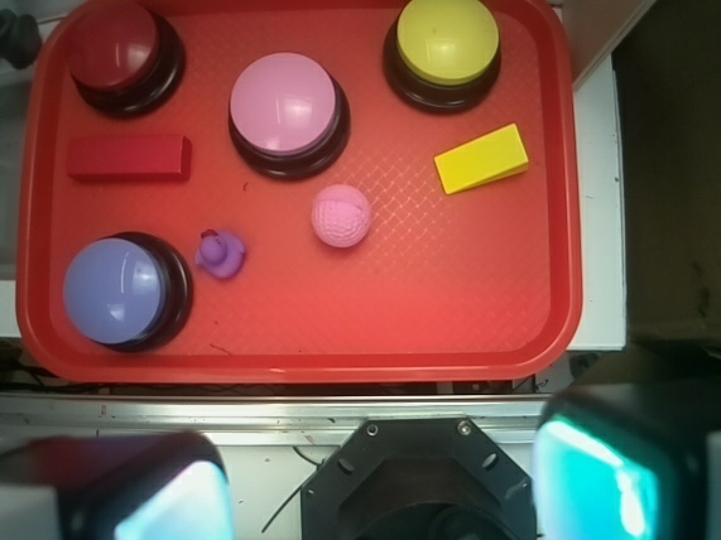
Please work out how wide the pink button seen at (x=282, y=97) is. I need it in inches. Around 2.7 inches across.
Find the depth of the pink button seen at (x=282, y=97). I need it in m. Approximately 0.264 metres.
